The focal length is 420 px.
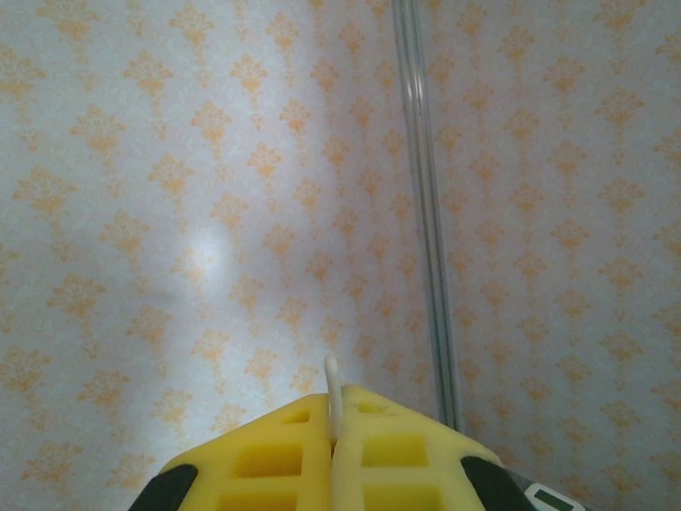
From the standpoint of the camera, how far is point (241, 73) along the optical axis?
1.969 ft

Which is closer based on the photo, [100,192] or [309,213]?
[100,192]

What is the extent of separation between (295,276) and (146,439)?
1.024 ft

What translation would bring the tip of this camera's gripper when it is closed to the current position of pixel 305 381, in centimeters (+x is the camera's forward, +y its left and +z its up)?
(62.6, 5.2, -18.1)

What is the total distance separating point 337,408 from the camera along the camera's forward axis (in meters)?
0.078

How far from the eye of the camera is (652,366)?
63.5 cm

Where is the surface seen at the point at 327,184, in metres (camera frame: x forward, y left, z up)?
(0.715, 0.014, 0.122)

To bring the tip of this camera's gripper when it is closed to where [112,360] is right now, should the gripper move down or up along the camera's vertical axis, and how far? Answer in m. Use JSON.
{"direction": "down", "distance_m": 0.095}

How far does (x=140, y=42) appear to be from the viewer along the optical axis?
513 mm

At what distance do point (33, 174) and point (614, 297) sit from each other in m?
0.810

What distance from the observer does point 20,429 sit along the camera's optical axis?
465 mm

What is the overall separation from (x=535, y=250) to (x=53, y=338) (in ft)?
2.387

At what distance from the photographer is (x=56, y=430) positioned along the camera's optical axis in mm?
488

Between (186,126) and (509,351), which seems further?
(509,351)

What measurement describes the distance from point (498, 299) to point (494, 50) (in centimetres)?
44.5

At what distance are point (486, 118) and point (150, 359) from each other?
659 mm

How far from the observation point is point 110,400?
0.522 m

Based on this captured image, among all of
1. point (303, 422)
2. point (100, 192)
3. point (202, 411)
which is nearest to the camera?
point (303, 422)

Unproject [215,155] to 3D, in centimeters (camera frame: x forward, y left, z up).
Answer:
(58.7, 16.8, 14.1)

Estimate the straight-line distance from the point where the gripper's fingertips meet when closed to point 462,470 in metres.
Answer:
0.038

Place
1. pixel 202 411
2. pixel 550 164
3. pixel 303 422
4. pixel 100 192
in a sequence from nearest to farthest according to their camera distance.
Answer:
1. pixel 303 422
2. pixel 100 192
3. pixel 202 411
4. pixel 550 164

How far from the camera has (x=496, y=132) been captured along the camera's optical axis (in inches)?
28.58

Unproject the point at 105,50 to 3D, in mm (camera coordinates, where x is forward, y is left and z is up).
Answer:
(490, 271, 243)

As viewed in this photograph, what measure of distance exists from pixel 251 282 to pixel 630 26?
24.76 inches

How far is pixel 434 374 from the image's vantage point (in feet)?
3.106

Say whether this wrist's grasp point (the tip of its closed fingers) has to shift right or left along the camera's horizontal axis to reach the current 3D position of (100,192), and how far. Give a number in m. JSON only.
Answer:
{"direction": "left", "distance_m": 0.283}

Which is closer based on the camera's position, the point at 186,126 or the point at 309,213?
the point at 186,126
